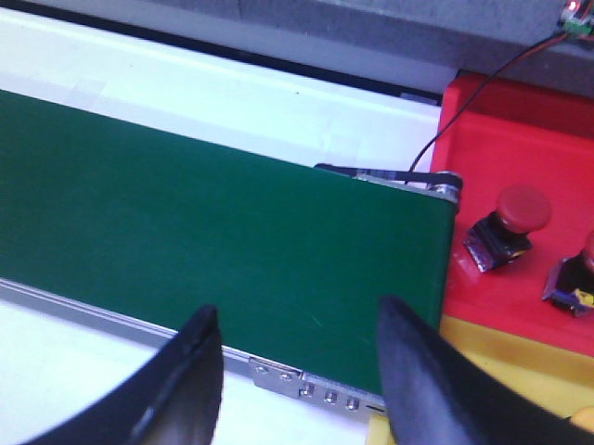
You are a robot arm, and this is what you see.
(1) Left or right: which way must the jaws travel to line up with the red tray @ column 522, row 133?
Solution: Right.
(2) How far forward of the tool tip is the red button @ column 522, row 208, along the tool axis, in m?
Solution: Approximately 0.217 meters.
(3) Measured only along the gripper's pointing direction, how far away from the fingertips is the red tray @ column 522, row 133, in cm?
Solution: Approximately 37.2 centimeters.
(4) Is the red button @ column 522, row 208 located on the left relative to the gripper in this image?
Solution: No.
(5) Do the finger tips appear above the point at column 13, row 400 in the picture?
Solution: Yes.
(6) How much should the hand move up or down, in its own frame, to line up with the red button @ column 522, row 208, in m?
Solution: Down by 0.044 meters.
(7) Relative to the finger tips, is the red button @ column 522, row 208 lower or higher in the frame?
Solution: Higher.
